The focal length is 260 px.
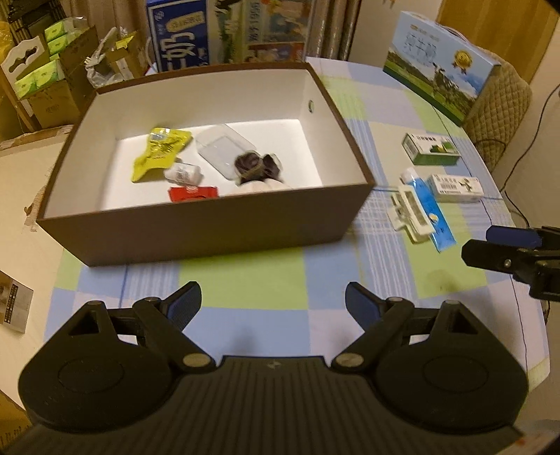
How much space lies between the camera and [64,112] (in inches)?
31.58

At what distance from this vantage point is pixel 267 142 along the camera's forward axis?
41.2 cm

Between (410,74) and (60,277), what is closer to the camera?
(60,277)

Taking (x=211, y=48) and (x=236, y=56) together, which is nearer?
(x=211, y=48)

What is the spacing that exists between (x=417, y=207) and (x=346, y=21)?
53.94 inches

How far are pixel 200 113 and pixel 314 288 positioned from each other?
1.074ft

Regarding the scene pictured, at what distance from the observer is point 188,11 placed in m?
0.286

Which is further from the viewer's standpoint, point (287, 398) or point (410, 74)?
point (410, 74)

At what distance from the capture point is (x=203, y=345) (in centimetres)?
25.0

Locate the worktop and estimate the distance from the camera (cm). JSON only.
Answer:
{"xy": [245, 284], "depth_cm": 29.3}

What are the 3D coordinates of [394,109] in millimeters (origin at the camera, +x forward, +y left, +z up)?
(509, -274, 253)

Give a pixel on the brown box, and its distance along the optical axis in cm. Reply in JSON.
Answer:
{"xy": [210, 231], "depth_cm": 25.3}

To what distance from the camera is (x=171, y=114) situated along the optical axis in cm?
38.8

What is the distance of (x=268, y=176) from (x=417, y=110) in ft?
1.467

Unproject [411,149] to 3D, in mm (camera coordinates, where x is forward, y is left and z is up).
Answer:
(420, -251, 131)

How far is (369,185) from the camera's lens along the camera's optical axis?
0.231m

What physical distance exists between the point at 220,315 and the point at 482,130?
39.89 inches

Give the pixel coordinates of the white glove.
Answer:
(259, 186)

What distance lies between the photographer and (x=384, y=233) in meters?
0.341

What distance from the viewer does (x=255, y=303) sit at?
0.281 metres
